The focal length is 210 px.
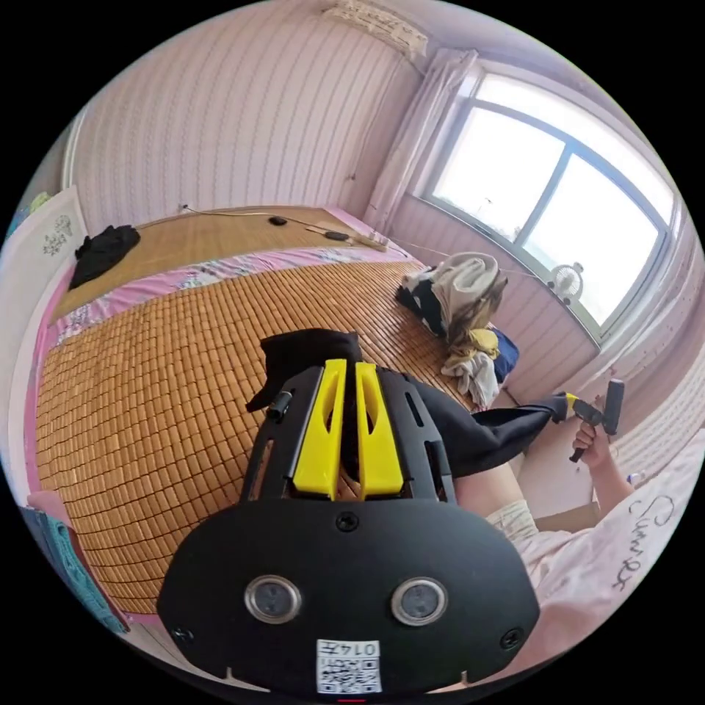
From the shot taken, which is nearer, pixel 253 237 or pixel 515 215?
pixel 253 237

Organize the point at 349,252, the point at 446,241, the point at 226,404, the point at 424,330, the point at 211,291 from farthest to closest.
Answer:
the point at 446,241, the point at 349,252, the point at 424,330, the point at 211,291, the point at 226,404

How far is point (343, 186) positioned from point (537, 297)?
6.721 ft

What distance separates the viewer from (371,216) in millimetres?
1894

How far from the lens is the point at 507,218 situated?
128.7cm

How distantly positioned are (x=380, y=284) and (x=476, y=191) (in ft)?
5.512

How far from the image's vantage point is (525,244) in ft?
4.136

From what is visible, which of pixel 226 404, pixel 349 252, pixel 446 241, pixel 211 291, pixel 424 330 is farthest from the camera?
pixel 446 241

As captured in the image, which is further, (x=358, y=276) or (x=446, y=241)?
(x=446, y=241)

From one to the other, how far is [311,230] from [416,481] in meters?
1.432

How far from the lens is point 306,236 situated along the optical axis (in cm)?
107.9

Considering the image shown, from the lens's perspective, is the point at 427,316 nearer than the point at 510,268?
Yes

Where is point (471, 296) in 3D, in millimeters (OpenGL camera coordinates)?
(379, 208, -600)

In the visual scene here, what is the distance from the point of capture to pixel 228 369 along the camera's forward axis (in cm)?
45.7

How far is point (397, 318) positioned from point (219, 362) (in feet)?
2.099

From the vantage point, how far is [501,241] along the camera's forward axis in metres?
1.392

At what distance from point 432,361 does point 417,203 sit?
6.385 ft

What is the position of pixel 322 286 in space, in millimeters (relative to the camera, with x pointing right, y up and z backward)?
(-137, 290, -786)

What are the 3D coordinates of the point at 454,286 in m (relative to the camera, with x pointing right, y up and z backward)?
(0.323, 0.241, -0.615)

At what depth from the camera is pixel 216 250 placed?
2.512 feet

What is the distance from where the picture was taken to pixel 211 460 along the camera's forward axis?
32.1cm

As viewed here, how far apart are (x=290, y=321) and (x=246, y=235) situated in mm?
755

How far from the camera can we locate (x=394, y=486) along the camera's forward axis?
61 millimetres
